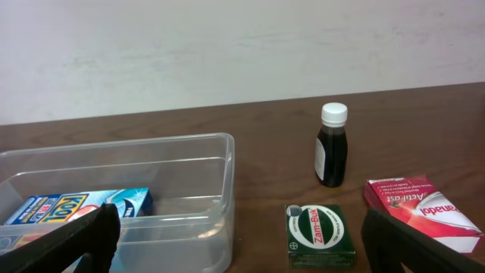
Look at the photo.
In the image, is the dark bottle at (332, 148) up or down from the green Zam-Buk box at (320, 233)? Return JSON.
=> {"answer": "up"}
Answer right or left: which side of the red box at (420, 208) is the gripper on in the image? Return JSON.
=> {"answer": "left"}
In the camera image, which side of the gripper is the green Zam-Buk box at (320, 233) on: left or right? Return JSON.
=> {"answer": "right"}
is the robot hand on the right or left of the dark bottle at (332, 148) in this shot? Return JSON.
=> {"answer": "left"}
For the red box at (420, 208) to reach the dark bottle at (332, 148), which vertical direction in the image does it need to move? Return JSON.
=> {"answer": "up"}
